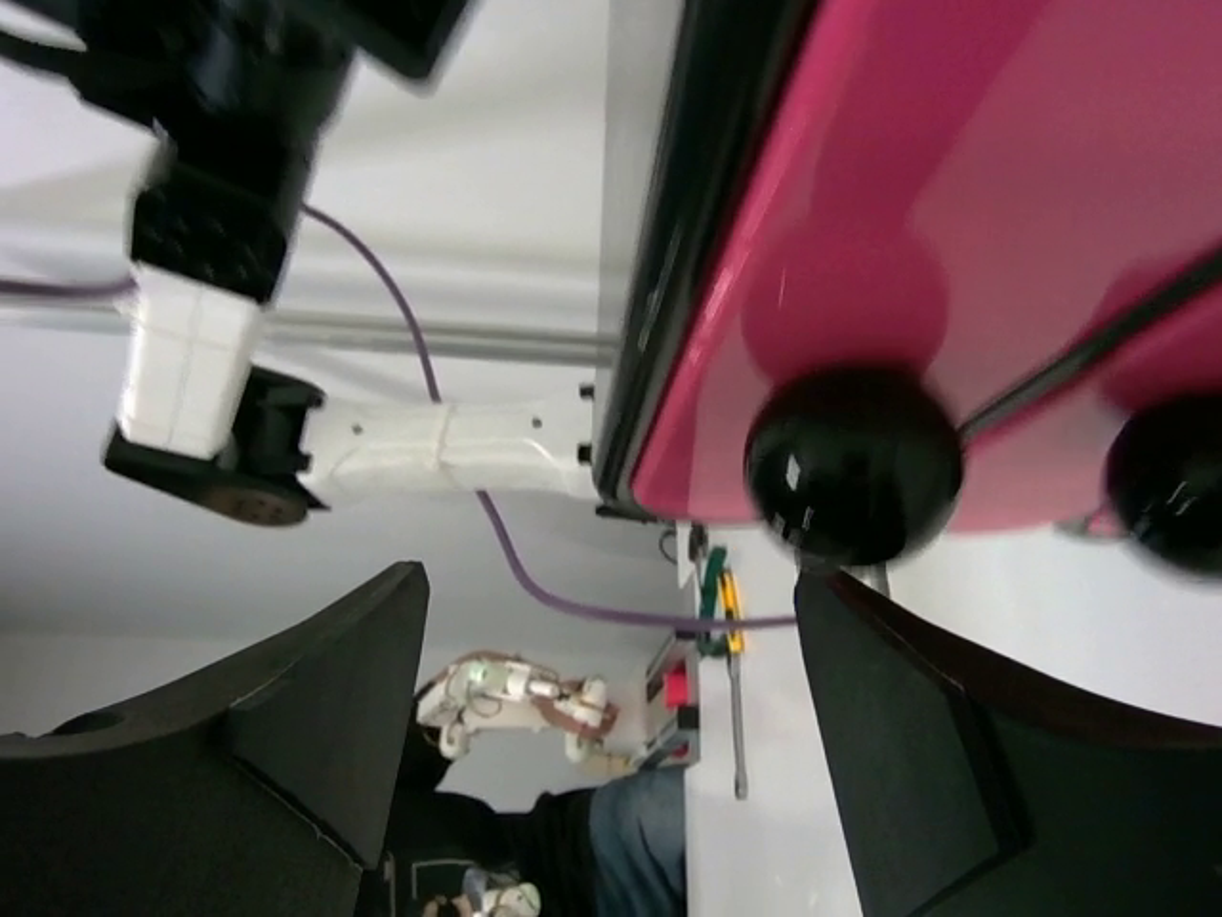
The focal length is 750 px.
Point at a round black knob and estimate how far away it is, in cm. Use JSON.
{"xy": [850, 465], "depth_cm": 9.5}
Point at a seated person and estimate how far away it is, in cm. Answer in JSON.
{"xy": [631, 841], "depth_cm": 104.2}
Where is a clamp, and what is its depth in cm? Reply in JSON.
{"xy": [716, 600], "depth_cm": 80.2}
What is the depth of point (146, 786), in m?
0.060
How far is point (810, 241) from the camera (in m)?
0.083
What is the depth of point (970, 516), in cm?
16.4
